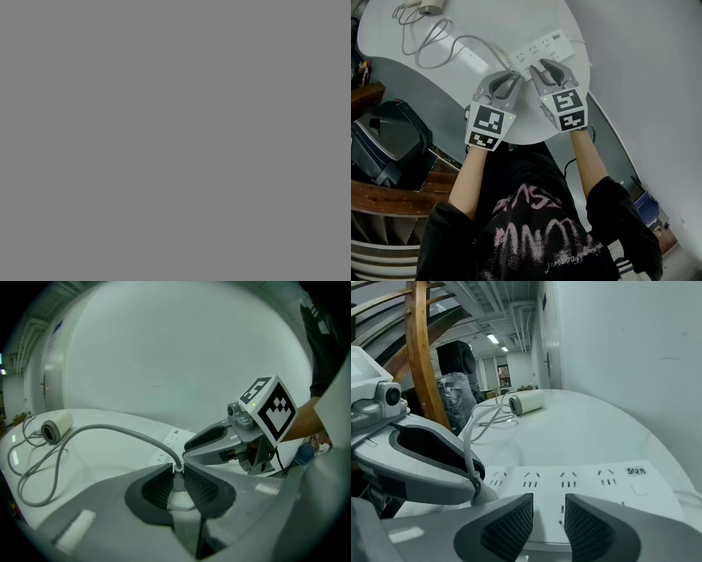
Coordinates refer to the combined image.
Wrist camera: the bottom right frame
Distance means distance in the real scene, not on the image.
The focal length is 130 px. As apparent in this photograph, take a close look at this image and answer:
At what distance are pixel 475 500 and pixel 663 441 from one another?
1.208ft

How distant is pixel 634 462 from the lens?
119mm

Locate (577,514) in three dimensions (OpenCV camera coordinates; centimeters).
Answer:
(3.4, 6.7, 7.4)

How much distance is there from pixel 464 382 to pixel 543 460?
1795 millimetres

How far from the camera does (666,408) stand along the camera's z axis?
0.181 m

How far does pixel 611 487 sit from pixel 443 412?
1.557 m

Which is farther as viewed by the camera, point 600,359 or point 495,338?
point 495,338

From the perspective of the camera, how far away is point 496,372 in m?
4.263

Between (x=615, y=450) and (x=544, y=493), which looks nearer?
(x=544, y=493)

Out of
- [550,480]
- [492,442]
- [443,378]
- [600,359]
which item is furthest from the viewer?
[443,378]

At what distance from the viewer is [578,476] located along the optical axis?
0.422 ft

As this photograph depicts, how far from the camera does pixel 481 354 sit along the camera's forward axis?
13.479ft

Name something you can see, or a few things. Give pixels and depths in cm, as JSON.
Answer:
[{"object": "white power strip", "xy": [590, 477], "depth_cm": 12.2}, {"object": "hair dryer", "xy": [524, 401], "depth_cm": 42.9}]

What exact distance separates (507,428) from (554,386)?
4.158 feet

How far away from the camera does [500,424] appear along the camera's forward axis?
0.408 metres

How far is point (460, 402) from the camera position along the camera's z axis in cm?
158.7

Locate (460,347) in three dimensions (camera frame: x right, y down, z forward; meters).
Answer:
(-1.174, -1.292, 2.070)

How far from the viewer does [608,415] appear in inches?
12.72
